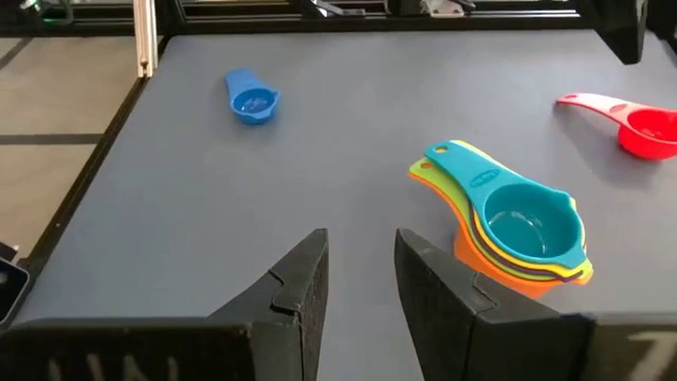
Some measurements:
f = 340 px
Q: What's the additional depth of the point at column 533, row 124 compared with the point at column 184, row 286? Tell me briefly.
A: By about 129 mm.
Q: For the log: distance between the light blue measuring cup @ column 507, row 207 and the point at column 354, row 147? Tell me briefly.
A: Just about 179 mm.
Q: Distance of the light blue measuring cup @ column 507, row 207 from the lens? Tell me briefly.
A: Close to 271 mm.
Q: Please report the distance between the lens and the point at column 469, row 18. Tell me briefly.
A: I'd estimate 561 mm.
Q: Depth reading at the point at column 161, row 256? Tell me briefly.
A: It's about 306 mm away.
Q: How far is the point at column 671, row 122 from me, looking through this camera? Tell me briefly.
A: That's 375 mm.
